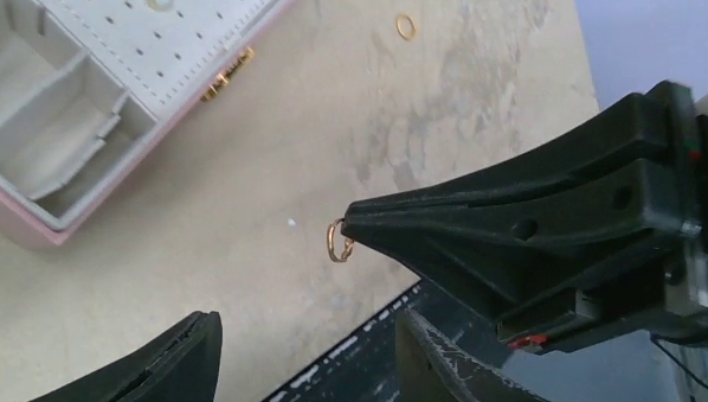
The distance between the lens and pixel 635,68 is 67.3 centimeters.
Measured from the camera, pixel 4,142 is 18.5 centimeters away.
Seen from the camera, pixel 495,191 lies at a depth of 19.3 centimeters.
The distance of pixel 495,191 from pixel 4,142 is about 18.4 centimeters.
